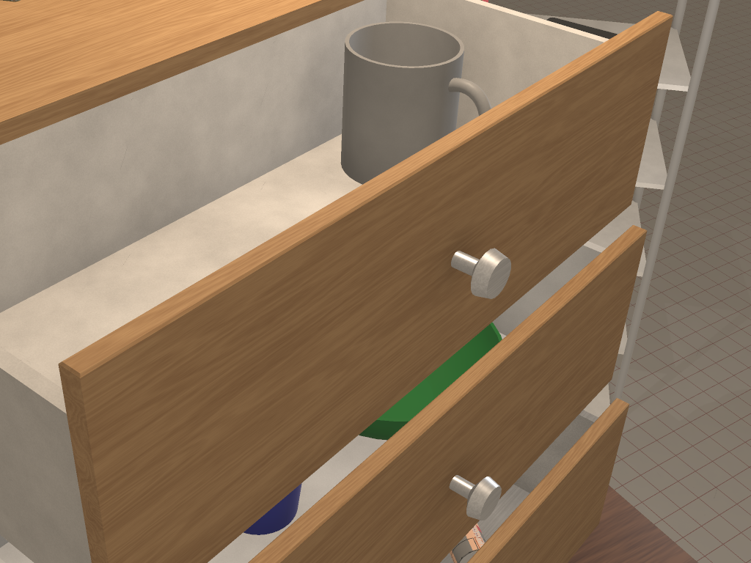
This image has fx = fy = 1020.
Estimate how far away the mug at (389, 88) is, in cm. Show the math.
Real span ≈ 10.2 cm
Edge pixels: (343, 116), (463, 45)
Span in the image = √((463 − 343)² + (116 − 45)²) = 139 px
Depth = focal length × real span / span in the image = 1020 × 10.2 / 139 = 74.8 cm
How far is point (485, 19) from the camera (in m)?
0.765
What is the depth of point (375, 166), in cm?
75.7
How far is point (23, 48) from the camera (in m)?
0.554
